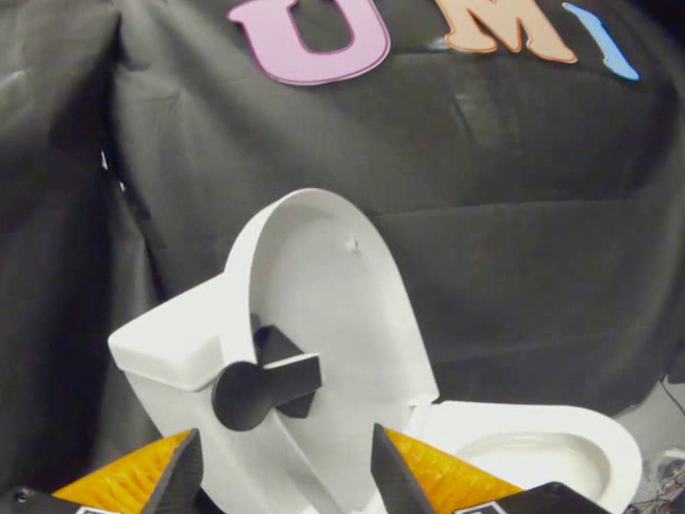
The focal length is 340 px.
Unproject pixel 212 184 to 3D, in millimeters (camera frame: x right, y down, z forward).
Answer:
(-241, -166, 610)

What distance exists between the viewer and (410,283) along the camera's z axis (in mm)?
654

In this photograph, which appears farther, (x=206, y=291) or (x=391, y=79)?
(x=391, y=79)

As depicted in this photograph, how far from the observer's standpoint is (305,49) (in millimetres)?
533

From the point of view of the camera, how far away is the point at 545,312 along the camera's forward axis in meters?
0.652

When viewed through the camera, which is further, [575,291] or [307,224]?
[575,291]

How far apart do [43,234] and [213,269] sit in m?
0.351

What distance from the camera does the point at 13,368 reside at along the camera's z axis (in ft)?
0.807

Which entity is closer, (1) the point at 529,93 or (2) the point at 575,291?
(1) the point at 529,93

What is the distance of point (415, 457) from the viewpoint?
10.9 centimetres

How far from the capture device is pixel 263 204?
24.59 inches

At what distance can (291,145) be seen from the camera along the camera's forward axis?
59.7 cm

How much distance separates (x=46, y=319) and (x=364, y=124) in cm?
62.4

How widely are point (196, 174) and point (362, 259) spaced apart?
383mm

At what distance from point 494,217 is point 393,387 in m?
0.401

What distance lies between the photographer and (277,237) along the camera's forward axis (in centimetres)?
32.1

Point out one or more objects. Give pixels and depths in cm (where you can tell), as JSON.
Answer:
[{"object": "tank", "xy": [169, 339], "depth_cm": 22.8}, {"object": "white toilet", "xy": [263, 458]}]

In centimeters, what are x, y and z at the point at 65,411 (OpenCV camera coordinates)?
(-37.4, 22.9, 30.4)
